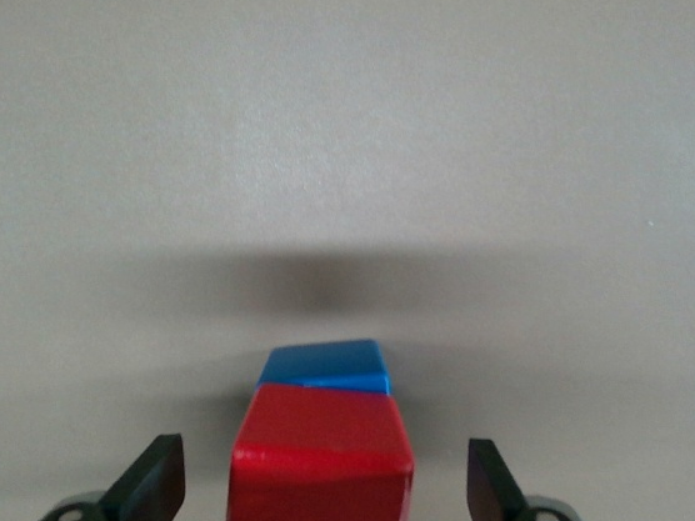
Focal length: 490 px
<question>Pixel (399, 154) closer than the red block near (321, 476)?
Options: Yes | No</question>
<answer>No</answer>
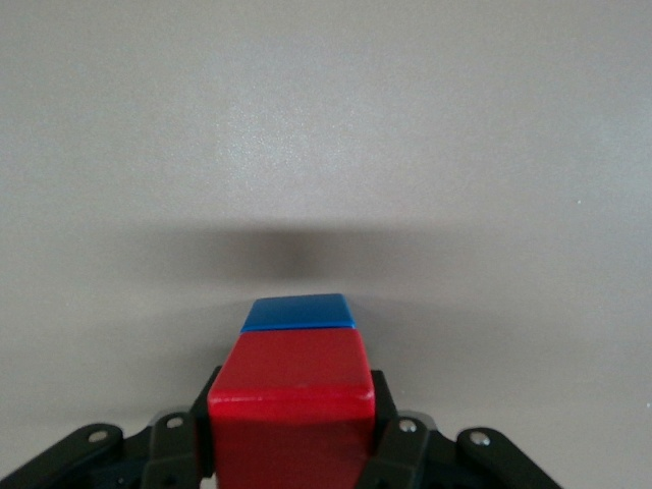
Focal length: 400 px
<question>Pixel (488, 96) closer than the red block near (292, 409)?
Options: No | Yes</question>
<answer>No</answer>
